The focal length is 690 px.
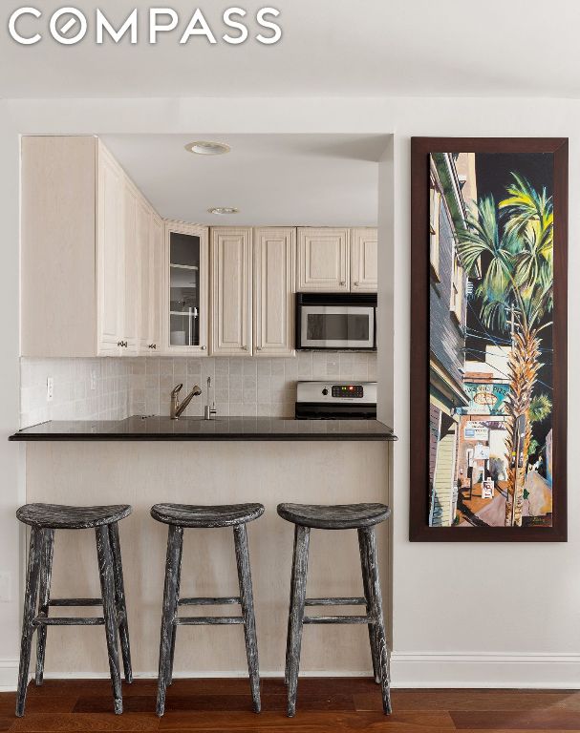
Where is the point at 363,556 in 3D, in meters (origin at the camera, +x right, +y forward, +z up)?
(0.28, 2.65, -0.74)

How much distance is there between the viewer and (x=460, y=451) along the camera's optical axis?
111 inches

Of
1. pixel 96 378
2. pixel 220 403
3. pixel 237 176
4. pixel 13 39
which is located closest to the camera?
pixel 13 39

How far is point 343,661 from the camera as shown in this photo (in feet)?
9.45

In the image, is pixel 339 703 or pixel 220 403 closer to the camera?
pixel 339 703

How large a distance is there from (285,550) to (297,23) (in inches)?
78.8

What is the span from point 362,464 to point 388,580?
501 millimetres

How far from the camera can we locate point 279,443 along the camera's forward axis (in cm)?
288

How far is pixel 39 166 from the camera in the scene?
2820mm

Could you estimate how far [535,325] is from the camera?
111 inches

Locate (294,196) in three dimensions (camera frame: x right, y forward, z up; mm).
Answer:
(27, 3893, 967)

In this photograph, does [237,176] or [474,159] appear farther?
[237,176]

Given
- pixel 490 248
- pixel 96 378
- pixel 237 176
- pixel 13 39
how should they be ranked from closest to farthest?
pixel 13 39, pixel 490 248, pixel 237 176, pixel 96 378

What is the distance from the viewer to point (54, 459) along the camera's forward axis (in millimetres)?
2863

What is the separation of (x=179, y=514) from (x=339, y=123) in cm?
169

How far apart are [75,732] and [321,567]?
1.10 metres

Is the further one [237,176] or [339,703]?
[237,176]

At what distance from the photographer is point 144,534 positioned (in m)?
2.88

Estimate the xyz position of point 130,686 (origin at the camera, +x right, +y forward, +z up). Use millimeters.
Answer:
(-646, 2777, -1297)

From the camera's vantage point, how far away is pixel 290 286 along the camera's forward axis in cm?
481

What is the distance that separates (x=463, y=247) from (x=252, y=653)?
1.79m

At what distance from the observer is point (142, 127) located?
283 centimetres

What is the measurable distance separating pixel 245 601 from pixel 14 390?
4.12ft
